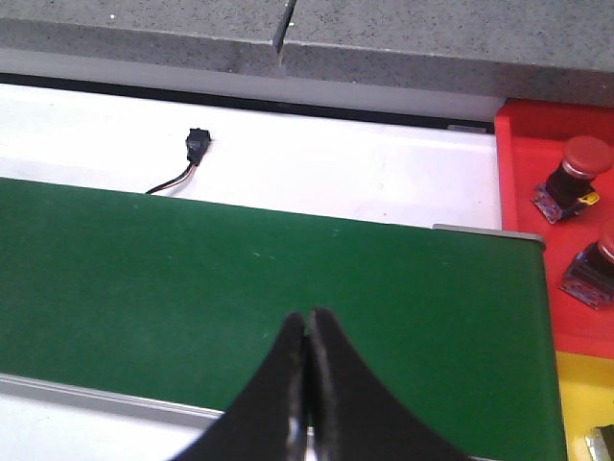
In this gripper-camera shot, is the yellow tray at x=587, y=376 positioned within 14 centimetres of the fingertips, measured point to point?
nope

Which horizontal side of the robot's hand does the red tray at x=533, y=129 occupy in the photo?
right

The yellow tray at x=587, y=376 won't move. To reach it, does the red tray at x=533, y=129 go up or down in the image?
down

